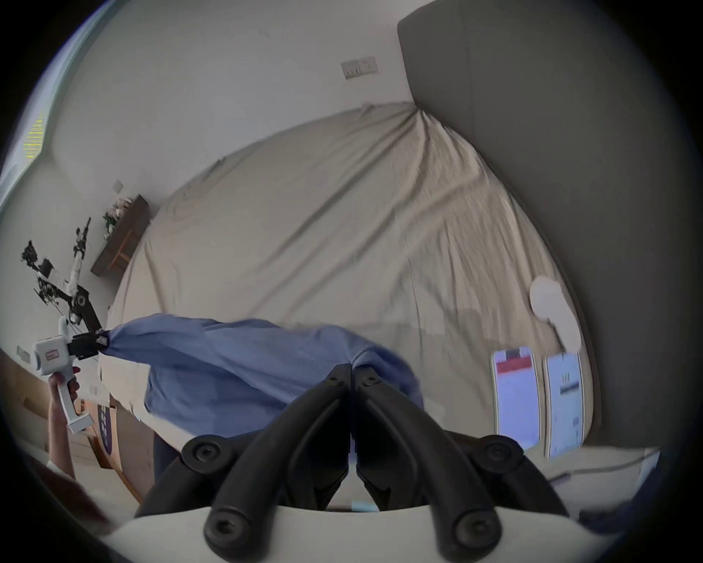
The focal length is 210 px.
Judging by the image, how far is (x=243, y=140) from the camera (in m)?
1.021

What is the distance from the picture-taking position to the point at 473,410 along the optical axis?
0.709ft

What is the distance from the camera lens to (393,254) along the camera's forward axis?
365 millimetres

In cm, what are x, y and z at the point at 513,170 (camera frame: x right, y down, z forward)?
(35.0, -24.0, 31.9)

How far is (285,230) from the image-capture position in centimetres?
48.0

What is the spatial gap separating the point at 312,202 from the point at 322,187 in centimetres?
6.2

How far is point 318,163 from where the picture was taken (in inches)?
24.73

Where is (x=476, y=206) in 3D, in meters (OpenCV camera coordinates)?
(0.267, -0.162, 0.374)

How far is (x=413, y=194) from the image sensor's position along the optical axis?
0.432 meters

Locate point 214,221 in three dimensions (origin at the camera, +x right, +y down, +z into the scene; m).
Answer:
(-0.505, -0.220, 0.638)

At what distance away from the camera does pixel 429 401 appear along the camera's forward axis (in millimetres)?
240

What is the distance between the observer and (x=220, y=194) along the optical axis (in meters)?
0.760

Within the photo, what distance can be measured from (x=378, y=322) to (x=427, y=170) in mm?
414

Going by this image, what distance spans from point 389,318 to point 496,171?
457 millimetres

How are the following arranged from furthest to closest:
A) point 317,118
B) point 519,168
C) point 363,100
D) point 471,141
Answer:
point 317,118, point 363,100, point 471,141, point 519,168

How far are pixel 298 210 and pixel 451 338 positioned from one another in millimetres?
454

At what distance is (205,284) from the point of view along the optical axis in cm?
47.4

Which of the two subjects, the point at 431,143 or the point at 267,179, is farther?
the point at 267,179

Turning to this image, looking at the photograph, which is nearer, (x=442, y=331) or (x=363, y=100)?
(x=442, y=331)

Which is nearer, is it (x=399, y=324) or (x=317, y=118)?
(x=399, y=324)

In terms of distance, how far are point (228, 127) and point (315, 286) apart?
1.319 meters

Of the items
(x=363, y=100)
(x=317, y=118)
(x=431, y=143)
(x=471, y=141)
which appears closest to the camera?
(x=471, y=141)

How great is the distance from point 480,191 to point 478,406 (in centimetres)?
43.4
